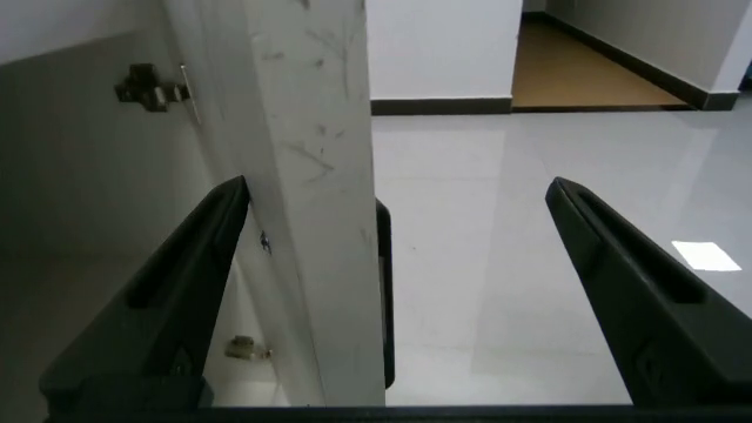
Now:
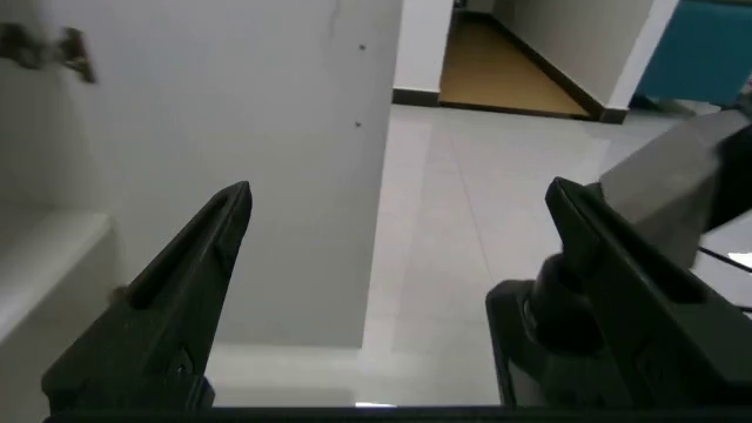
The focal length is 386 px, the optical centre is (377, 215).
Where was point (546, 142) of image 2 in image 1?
[644, 140]
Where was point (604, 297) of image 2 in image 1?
on the gripper
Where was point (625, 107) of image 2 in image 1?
[735, 90]
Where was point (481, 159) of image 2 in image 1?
[572, 164]
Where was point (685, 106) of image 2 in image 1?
out of view
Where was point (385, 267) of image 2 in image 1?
[493, 294]
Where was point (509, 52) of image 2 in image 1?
[574, 48]
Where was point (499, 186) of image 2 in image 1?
[602, 193]
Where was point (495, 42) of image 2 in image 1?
[556, 40]
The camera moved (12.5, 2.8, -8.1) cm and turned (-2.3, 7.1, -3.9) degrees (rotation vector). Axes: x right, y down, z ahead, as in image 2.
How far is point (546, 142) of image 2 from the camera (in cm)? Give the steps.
Same point in image 1: (644, 140)
Lens distortion: small
Without the rotation = (644, 140) rotated by (2.3, -7.1, 3.9) degrees = (585, 146)
Parallax in x = 585 − 546 = 39 px
Pixels from centre = 585 − 377 = 208 px
Depth = (focal length × move right − pixels from centre × move ahead) / parallax = (386 × 12.5 − 208 × (-8.1)) / 39 = (4825 − (-1684.8)) / 39 = 6509.8 / 39 = 166.9 cm
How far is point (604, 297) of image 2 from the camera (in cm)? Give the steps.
Same point in image 1: it moves with the camera, so can't triangulate
Estimated depth ≈ 9.6 cm
